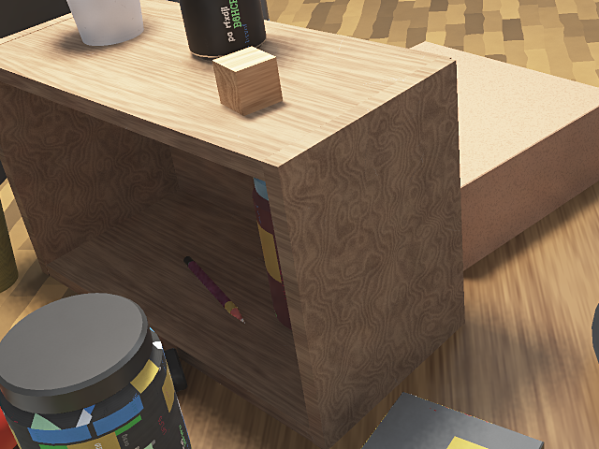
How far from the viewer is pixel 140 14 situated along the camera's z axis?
609 millimetres

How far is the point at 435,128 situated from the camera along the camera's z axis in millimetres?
495

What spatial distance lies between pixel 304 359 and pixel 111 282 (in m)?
0.26

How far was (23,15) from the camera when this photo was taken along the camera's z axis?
1.14 meters

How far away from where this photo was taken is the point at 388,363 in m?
0.54

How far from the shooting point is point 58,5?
1.24 meters

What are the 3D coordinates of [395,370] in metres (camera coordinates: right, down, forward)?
(0.064, 0.098, 0.546)

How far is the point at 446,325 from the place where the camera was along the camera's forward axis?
579mm

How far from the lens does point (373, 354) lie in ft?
1.71

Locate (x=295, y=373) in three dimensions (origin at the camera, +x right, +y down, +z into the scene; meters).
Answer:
(-0.003, 0.102, 0.560)

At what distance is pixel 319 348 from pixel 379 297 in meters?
0.06

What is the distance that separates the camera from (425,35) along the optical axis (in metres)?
1.11

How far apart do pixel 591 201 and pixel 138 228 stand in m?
0.41

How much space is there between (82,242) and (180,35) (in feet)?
0.78

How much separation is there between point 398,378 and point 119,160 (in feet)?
1.12

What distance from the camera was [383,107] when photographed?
45.1cm

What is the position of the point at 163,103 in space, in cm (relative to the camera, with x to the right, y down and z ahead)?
(-8.2, -7.3, 49.3)
